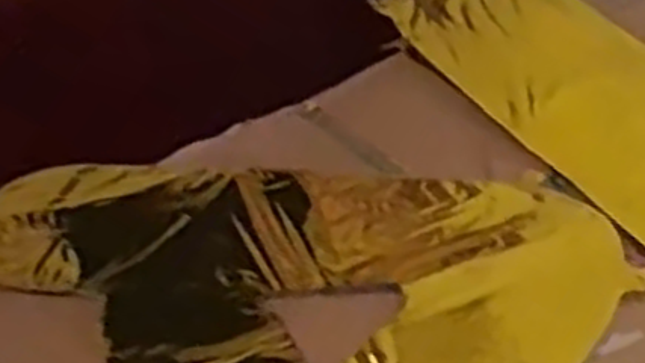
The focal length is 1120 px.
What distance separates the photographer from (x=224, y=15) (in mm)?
1118

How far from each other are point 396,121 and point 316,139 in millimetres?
54

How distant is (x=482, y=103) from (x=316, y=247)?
0.179 m

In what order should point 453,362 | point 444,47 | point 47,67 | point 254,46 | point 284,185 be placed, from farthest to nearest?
point 254,46, point 47,67, point 444,47, point 284,185, point 453,362

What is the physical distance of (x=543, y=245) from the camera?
0.636 m

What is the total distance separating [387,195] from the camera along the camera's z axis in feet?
2.213

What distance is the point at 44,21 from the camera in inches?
38.21

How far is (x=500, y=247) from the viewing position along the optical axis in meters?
0.643

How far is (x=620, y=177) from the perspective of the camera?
66.9 cm

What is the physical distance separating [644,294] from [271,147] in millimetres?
263

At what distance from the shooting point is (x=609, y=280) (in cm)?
60.7

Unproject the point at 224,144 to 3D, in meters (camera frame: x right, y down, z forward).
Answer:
(-0.064, -0.024, 0.748)

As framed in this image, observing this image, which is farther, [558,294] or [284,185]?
[284,185]

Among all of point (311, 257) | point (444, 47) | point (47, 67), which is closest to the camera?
point (311, 257)

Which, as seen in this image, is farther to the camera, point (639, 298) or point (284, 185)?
point (284, 185)

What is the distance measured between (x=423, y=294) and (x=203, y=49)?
58.8 cm

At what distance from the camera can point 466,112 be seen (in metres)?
0.746

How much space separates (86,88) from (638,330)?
0.623 metres

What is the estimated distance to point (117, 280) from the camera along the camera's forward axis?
2.105 ft

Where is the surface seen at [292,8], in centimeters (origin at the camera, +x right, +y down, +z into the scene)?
(-3.0, -17.5, 115.6)

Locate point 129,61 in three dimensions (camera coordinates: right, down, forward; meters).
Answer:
(-0.176, -0.109, 1.058)

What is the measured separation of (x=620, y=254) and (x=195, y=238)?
0.802 ft

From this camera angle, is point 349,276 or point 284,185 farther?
point 284,185
